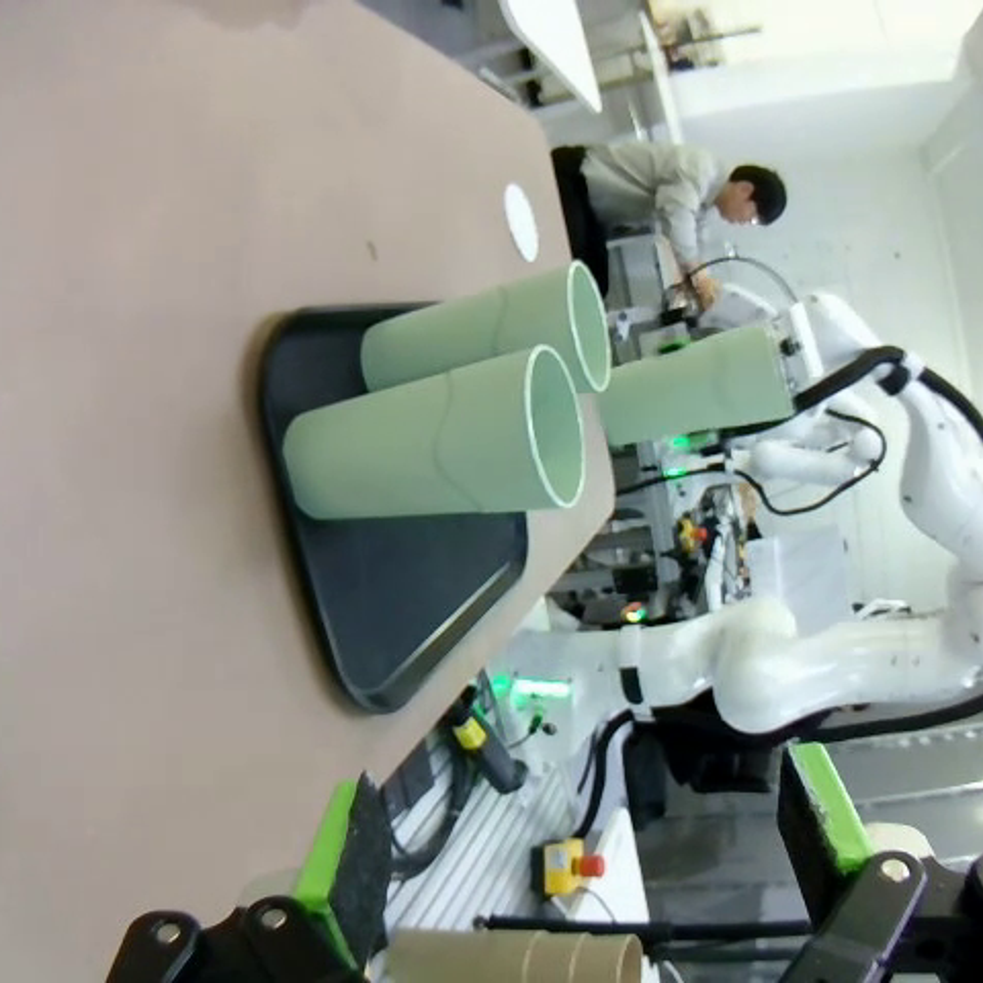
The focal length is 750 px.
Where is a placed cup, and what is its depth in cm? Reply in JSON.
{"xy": [553, 308], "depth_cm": 43.6}
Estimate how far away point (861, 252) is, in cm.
468.6
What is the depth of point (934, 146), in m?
4.187
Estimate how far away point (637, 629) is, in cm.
97.7
